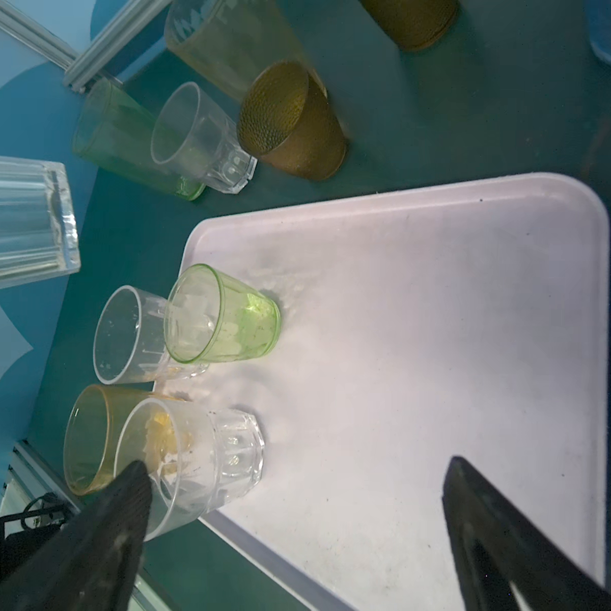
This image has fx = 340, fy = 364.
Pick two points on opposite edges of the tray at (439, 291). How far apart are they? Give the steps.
Physical size: about 34.2 cm
Edge pixels: (181, 395), (605, 389)
Apparent size = sqrt((605 - 181)^2 + (395 - 389)^2) = 424 px
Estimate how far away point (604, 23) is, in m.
0.184
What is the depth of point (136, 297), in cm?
31.1
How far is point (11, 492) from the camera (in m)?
0.605
